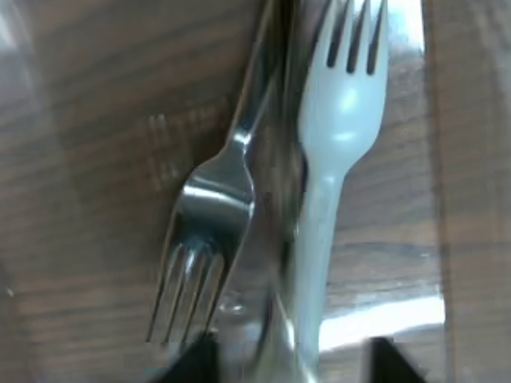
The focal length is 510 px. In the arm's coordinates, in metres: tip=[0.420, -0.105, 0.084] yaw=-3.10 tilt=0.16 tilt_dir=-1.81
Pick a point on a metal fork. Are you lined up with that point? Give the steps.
Metal fork: pixel (203, 229)
Where the gripper would land: (282, 205)
Gap right in the image: about -0.026 m
Gap up in the image: about -0.007 m
Image right, in the arm's axes = (cos(yaw), sin(yaw)) = (cos(-3.10), sin(-3.10)) = (-0.999, -0.042)
Image up, in the arm's axes = (-sin(yaw), cos(yaw)) = (0.042, -0.999)
Move = gap right * image right + gap up * image up = -0.026 * (-0.999, -0.042) + (-0.007) * (0.042, -0.999) = (0.026, 0.008) m
Goal = tip + move = (0.420, -0.105) + (0.026, 0.008) = (0.446, -0.097) m
Length of the move = sqrt(0.026^2 + 0.008^2) = 0.027 m
Lined up (within 0.02 m)? 0.027 >= 0.02, so no
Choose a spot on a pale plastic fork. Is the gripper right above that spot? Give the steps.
Pale plastic fork: pixel (341, 111)
Where the gripper would land: (282, 205)
Gap right in the image: about 0.017 m
Gap up in the image: about 0.034 m
Image right, in the arm's axes = (cos(yaw), sin(yaw)) = (cos(-3.10), sin(-3.10)) = (-0.999, -0.042)
Image up, in the arm's axes = (-sin(yaw), cos(yaw)) = (0.042, -0.999)
Move = gap right * image right + gap up * image up = 0.017 * (-0.999, -0.042) + 0.034 * (0.042, -0.999) = (-0.016, -0.035) m
Goal = tip + move = (0.420, -0.105) + (-0.016, -0.035) = (0.404, -0.140) m
Length of the move = sqrt((-0.016)^2 + (-0.035)^2) = 0.038 m
Lined up (within 0.02 m)? 0.038 >= 0.02, so no
